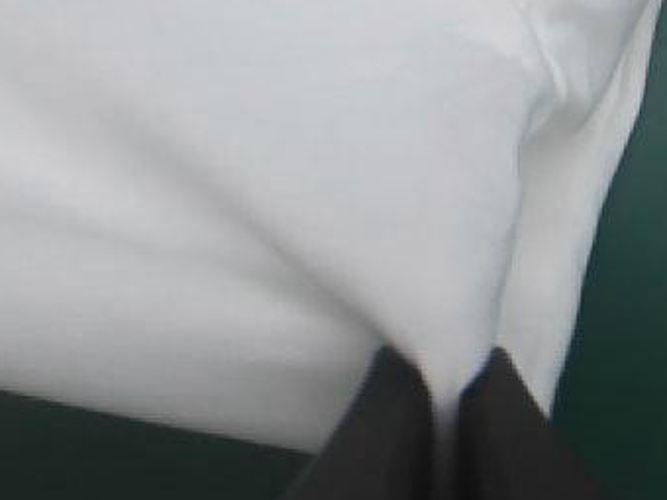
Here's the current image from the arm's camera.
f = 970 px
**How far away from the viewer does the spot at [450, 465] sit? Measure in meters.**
0.111

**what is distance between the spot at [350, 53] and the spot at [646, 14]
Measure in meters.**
0.066

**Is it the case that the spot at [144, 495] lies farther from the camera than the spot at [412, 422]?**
Yes.

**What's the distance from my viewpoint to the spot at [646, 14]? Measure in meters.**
0.198

